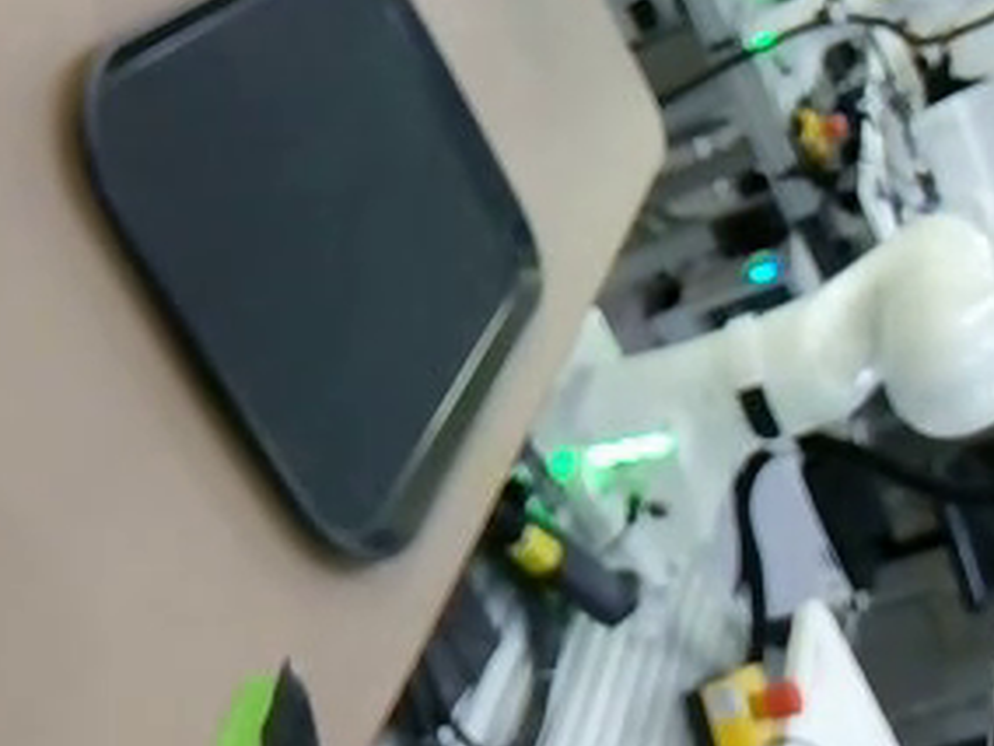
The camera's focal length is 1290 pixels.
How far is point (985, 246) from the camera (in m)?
1.057
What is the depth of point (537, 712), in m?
0.907
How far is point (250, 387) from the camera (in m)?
0.537
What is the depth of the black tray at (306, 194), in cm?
64.5
